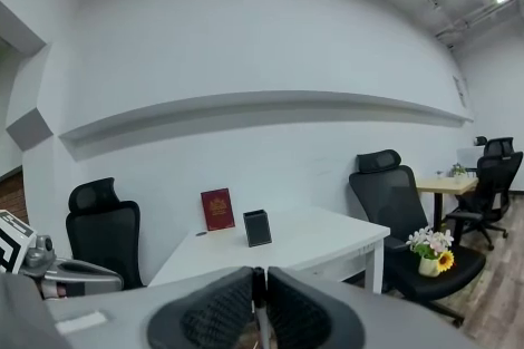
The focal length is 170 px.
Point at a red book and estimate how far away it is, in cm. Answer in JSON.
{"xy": [217, 209], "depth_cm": 91.1}
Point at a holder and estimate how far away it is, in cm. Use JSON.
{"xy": [258, 226], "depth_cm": 60.3}
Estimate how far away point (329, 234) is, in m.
0.588
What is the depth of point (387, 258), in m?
0.747
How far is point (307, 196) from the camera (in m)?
1.107
